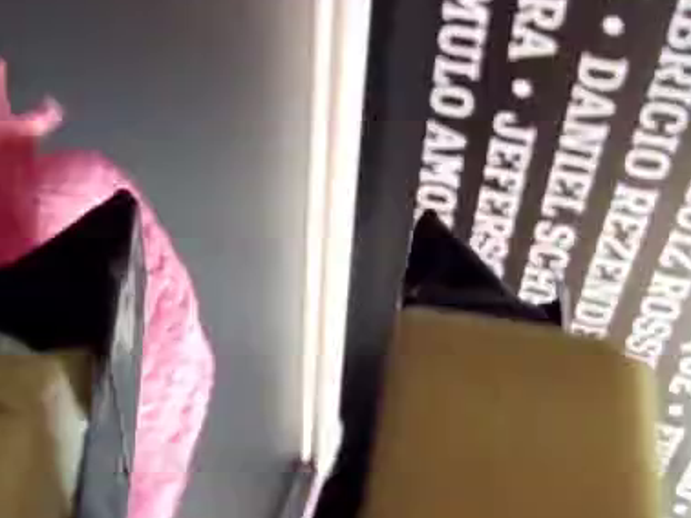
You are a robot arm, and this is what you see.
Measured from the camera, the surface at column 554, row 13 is 0.593 meters away.
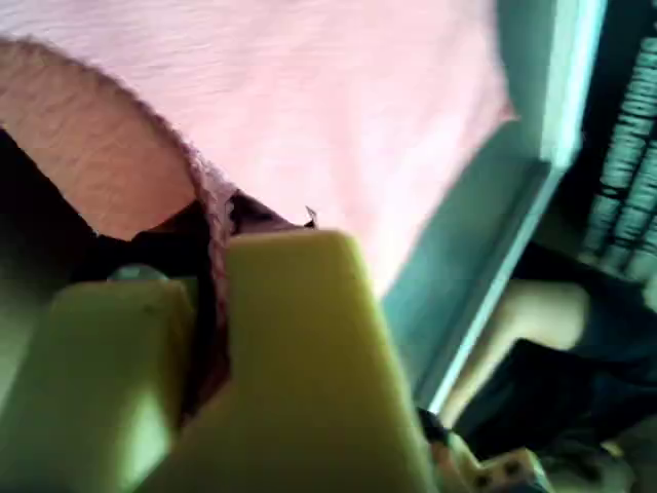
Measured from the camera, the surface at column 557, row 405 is 0.909 meters away.
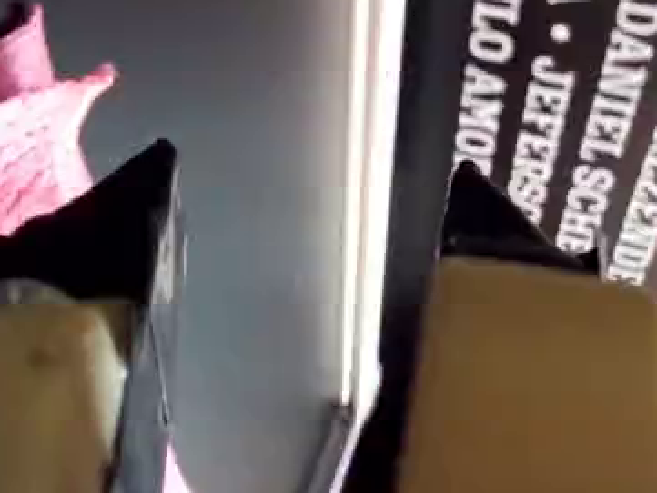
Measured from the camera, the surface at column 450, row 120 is 0.703 meters away.
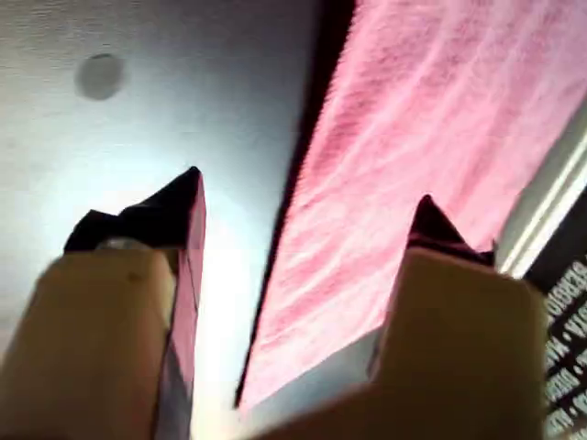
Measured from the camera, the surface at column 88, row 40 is 0.111 meters away.
